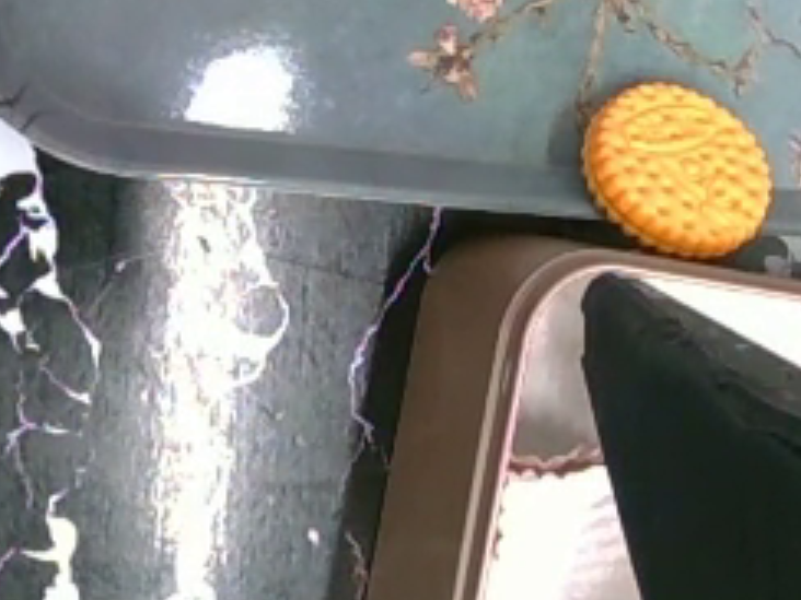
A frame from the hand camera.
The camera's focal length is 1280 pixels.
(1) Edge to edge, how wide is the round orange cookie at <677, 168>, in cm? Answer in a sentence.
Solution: The round orange cookie at <677, 168> is roughly 4.7 centimetres across.
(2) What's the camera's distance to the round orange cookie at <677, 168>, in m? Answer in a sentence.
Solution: The distance between the lens and the round orange cookie at <677, 168> is 0.311 metres.
